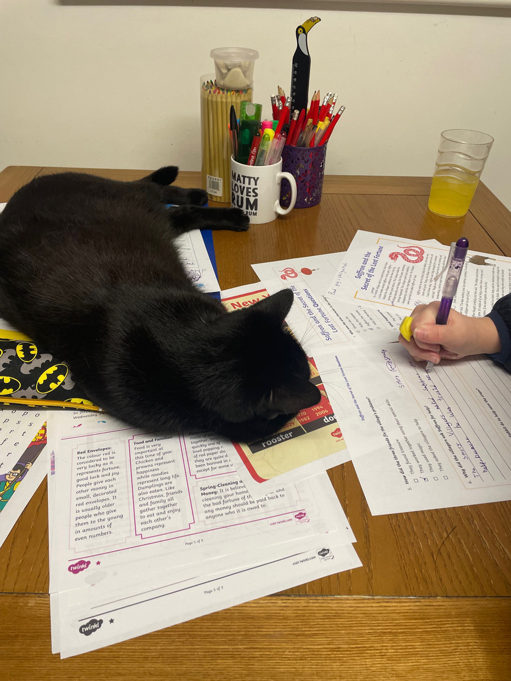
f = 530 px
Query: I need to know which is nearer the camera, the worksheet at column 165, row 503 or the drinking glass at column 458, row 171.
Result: The worksheet
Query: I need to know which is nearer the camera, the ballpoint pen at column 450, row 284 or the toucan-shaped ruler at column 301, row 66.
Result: The ballpoint pen
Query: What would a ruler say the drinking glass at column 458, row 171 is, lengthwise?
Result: ~0.122m
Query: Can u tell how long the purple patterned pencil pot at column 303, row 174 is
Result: ~0.081m
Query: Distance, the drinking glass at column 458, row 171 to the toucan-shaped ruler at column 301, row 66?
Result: ~0.257m
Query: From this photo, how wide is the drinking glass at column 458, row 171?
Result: ~0.062m
